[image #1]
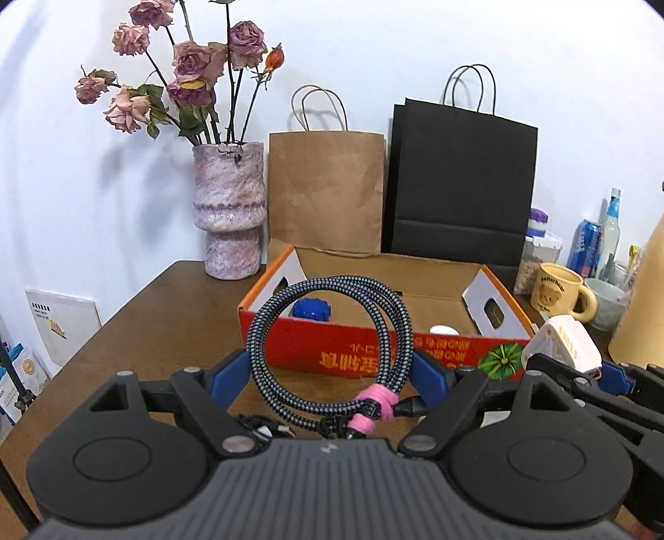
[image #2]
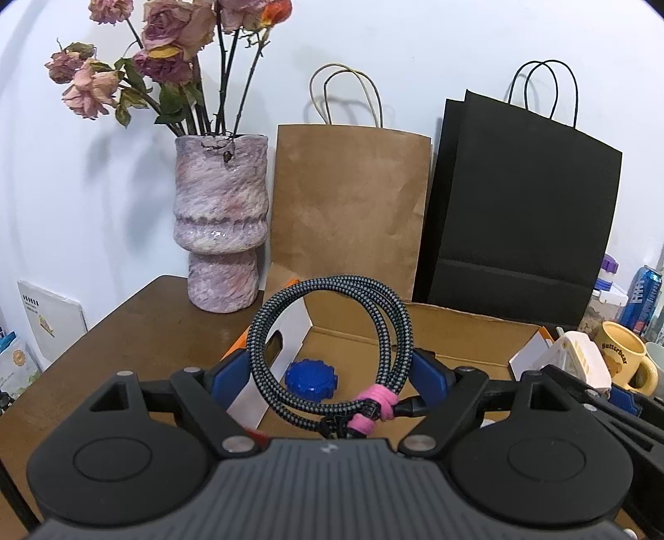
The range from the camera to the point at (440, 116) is 38.2 cm.
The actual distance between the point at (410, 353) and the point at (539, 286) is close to 31.3 cm.
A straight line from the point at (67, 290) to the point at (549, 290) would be 105.7 cm long.
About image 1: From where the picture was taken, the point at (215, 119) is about 41.4 cm away.
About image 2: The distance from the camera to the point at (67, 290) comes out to 62.4 cm.
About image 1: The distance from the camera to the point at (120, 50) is 32.2 cm.
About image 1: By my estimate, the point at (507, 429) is 5.8 cm from the camera.
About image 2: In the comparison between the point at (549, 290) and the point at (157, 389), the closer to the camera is the point at (157, 389).
